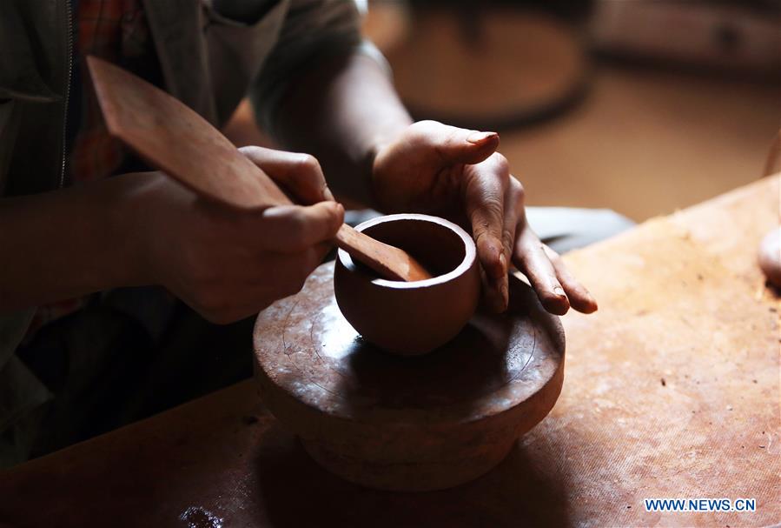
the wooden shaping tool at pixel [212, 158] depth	0.758 metres.
